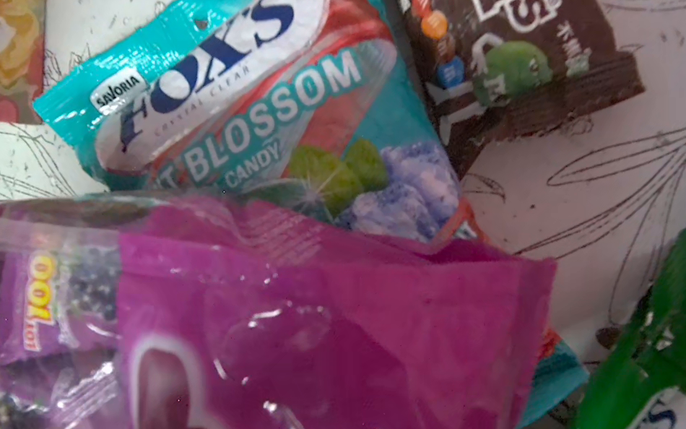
- the spot at pixel 635,404 camera range: 13.3 cm
- the spot at pixel 665,251 distance from viewpoint: 14.5 cm
- d_depth(the spot at pixel 153,62, the spot at pixel 618,375): 3.7 cm
- depth at the spot at pixel 567,269: 15.5 cm
